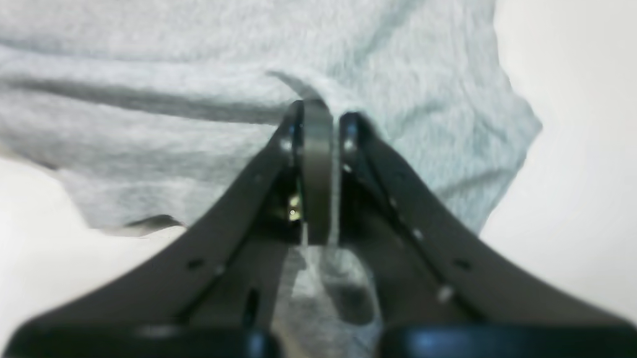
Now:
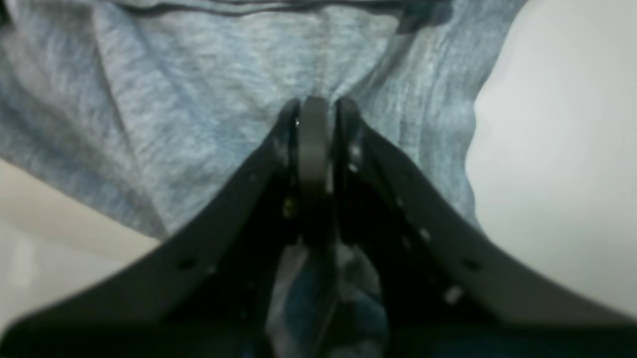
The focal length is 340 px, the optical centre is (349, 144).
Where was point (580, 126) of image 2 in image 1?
hidden
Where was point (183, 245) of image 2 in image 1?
on the gripper
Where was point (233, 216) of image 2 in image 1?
on the gripper
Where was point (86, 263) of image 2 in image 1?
out of view
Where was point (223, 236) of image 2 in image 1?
on the gripper
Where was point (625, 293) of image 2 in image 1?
out of view
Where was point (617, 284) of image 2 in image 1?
out of view
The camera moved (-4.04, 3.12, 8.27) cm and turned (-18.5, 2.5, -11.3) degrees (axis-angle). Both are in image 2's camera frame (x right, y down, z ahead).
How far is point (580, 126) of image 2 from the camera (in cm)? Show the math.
Match in image 1: hidden, so can't triangulate
Depth by eye ≈ 12.7 cm
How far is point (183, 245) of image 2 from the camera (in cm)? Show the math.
Match in image 1: it moves with the camera, so can't triangulate
Depth by eye ≈ 6.1 cm
